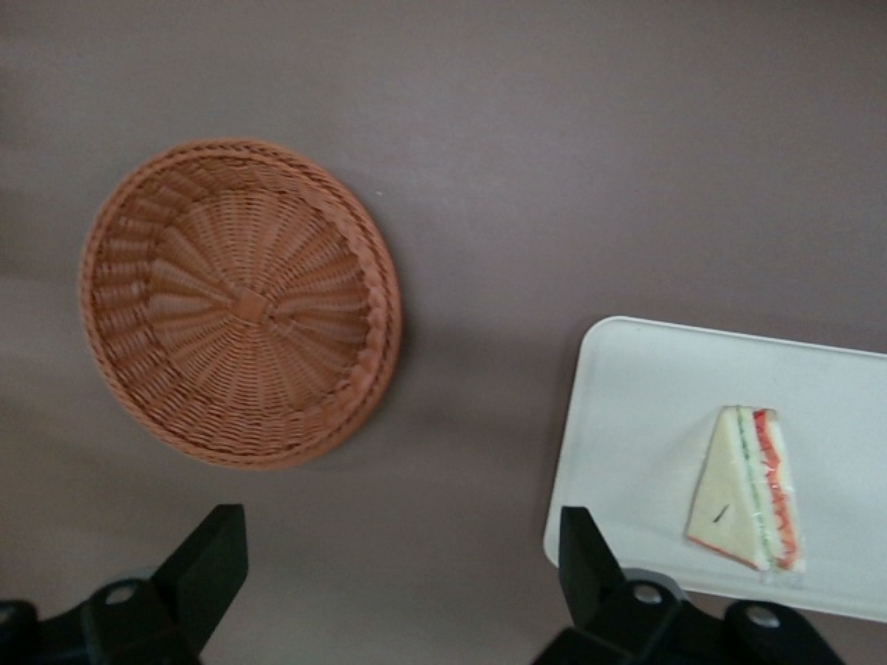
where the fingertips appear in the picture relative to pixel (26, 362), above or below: below
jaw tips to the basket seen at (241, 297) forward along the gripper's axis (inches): 14
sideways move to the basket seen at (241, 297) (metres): left 0.18
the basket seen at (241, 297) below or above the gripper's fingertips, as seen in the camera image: above
